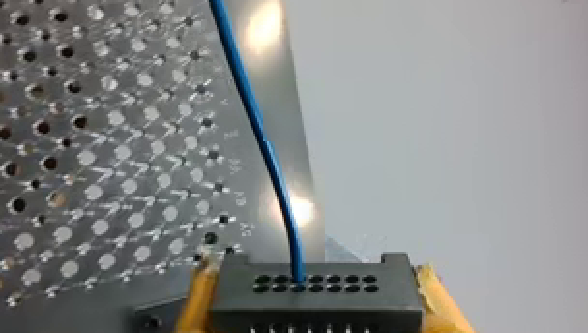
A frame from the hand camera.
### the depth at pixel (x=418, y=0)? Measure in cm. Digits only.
104.0

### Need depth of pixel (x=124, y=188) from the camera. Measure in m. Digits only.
0.340

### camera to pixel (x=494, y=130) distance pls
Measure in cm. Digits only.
108.3

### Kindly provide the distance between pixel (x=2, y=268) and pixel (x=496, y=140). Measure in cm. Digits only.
93.8

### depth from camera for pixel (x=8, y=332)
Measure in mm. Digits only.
317

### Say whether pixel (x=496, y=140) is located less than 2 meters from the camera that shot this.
Yes

